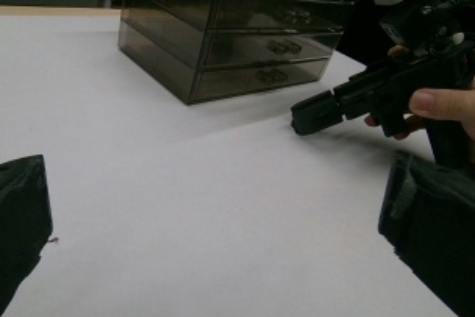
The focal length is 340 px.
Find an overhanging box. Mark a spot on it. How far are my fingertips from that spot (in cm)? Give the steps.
Where the fingertips would meet: pixel (222, 168), depth: about 11.2 cm
Overhanging box: pixel (230, 35), depth: about 29.6 cm
Ahead = object depth - fingertip depth = 29.6 - 11.2 = 18.4 cm
Right of the fingertips: about 2.3 cm
Down from the fingertips: about -11.3 cm
Total distance = sqrt(ahead^2 + right^2 + down^2) = sqrt(18.4^2 + 2.3^2 + (-11.3)^2) = 21.7 cm
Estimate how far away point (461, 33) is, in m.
0.250
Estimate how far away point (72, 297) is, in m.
0.153
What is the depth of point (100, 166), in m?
0.225
